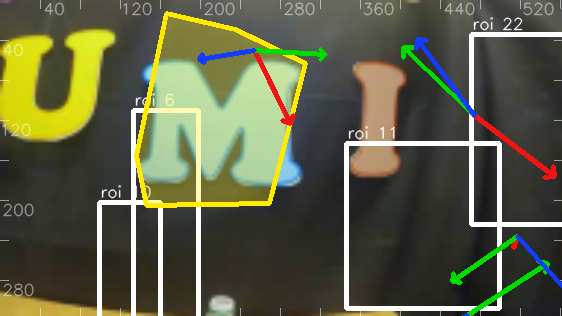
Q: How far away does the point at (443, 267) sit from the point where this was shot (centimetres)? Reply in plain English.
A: 83.2 centimeters.
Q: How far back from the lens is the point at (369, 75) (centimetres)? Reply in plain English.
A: 80.7 centimeters or so.
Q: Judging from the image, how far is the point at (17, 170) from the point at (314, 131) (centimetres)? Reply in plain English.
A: 69.4 centimeters or so.
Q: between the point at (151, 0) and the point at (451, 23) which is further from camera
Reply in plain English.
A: The point at (451, 23) is the more distant one.
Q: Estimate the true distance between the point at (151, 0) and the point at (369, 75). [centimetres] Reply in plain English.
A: Looks like 53.8 centimeters.
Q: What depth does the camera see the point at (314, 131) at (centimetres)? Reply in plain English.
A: 78.6 centimeters or so.
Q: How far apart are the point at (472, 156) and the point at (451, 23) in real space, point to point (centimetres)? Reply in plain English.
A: Straight line: 40.8 centimeters.
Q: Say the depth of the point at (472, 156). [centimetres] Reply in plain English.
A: About 84.2 centimeters.
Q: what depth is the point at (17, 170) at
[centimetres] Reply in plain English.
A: Approximately 67.1 centimeters.
